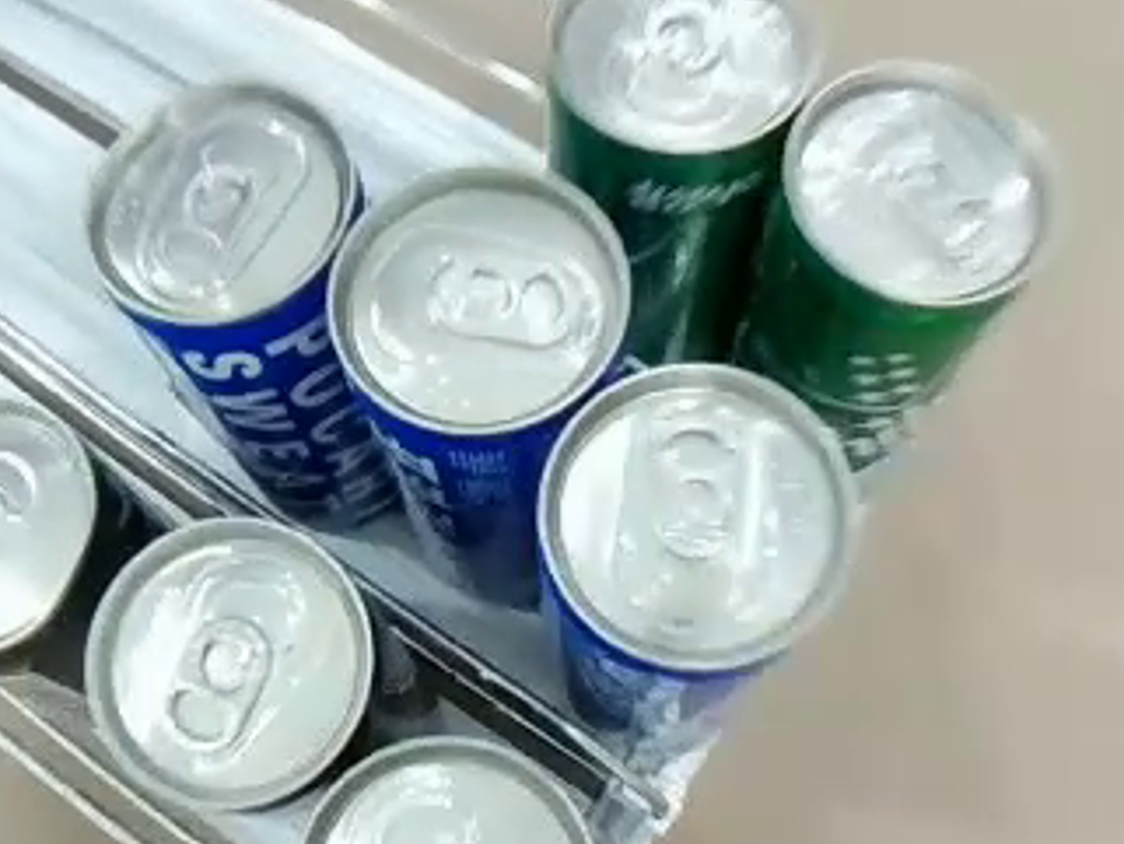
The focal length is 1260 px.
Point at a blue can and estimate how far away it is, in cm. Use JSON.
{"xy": [477, 281], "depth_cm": 21.2}
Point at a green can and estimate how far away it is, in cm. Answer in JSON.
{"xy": [681, 36], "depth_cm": 22.4}
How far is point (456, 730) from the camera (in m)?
0.328
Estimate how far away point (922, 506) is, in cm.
35.3
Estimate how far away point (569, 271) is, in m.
0.213
